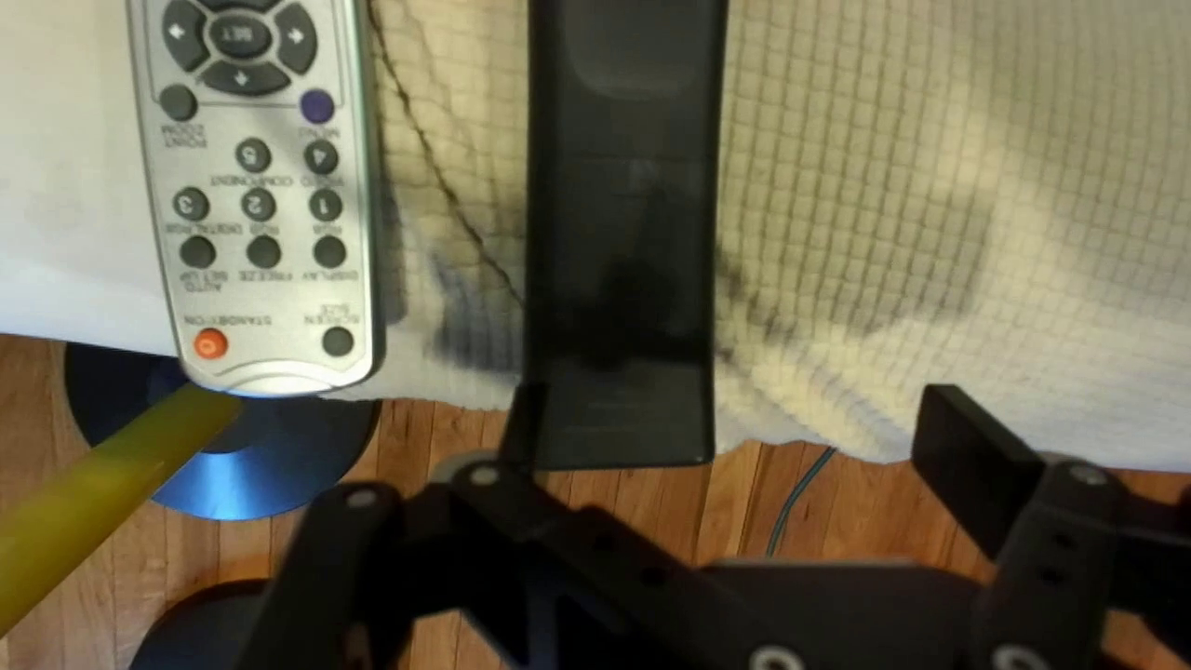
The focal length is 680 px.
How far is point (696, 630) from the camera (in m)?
0.07
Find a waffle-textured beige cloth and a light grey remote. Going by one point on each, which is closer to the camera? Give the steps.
Waffle-textured beige cloth: pixel (956, 138), depth ≈ 19.7 cm
Light grey remote: pixel (254, 66), depth ≈ 15.0 cm
Depths: 15.0 < 19.7
Closer: light grey remote
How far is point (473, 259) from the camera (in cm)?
19.0
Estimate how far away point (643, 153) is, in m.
0.17
